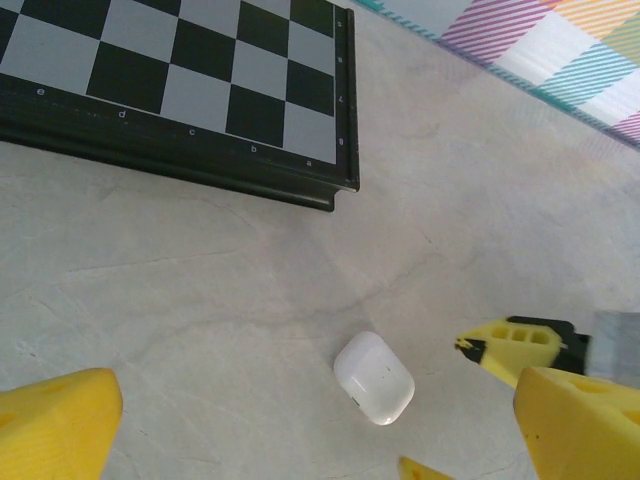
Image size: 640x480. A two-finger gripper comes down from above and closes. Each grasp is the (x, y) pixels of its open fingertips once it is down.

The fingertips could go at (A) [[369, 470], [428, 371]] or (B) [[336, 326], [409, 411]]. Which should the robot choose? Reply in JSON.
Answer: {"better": "B", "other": "slips"}

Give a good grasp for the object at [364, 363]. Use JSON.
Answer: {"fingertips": [[339, 412], [393, 344]]}

